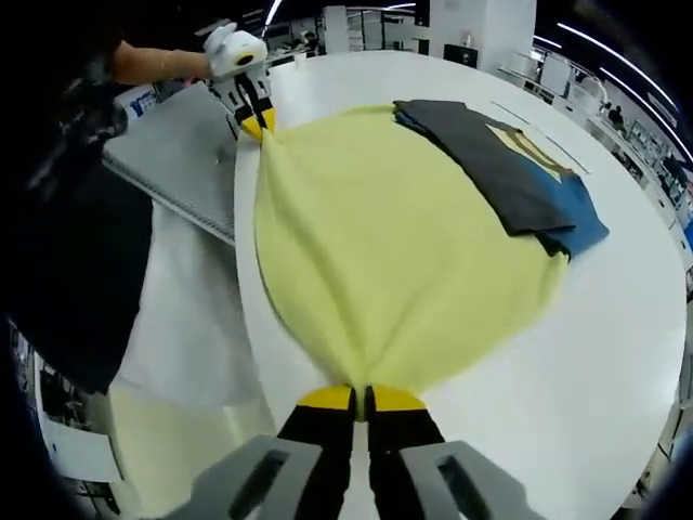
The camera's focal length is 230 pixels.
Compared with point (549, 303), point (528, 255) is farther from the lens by 2 centimetres.
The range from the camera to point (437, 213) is 17 centimetres.
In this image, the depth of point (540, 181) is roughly 19 centimetres.
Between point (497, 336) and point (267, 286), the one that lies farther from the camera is point (267, 286).
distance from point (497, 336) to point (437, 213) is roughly 10 centimetres
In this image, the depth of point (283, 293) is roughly 14 centimetres.
